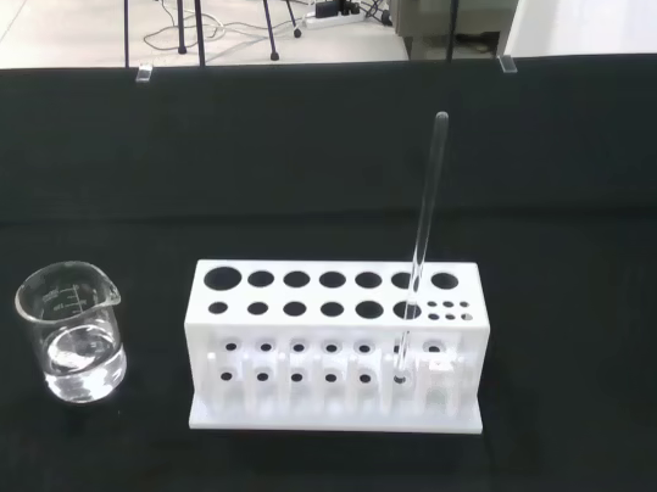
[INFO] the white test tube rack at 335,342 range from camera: 56.3 centimetres
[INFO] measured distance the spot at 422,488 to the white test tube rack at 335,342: 12.3 centimetres
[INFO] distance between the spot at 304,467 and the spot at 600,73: 71.7 centimetres
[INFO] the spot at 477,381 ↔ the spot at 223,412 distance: 20.3 centimetres
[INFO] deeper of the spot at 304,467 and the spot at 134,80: The spot at 134,80
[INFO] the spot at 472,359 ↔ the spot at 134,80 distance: 64.7 centimetres
